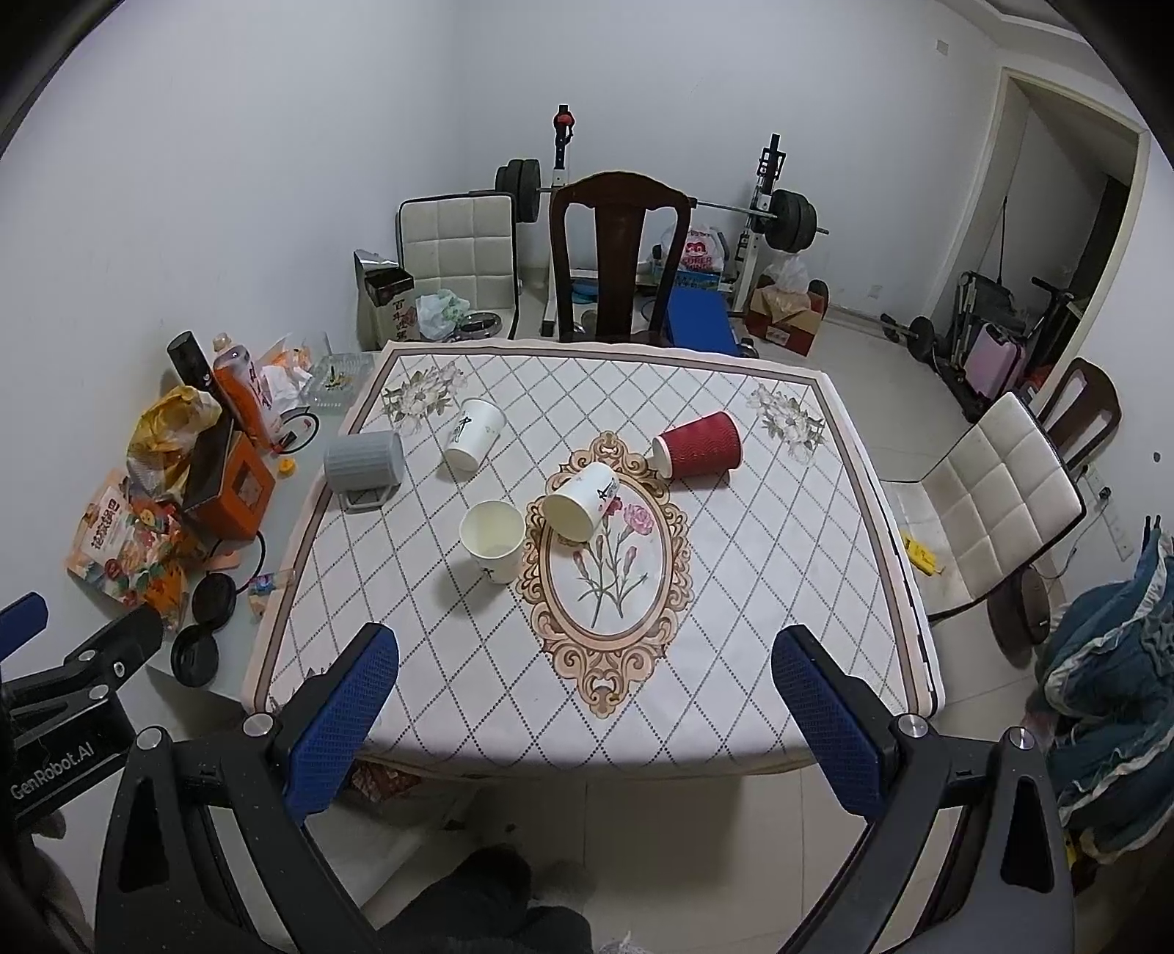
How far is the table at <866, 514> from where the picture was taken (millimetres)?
618 millimetres
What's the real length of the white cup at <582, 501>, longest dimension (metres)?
0.11 metres
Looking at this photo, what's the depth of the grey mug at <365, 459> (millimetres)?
551 millimetres
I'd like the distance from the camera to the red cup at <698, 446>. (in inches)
23 inches
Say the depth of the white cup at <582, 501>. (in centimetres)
53 centimetres
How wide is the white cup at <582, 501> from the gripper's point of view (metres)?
0.06 metres
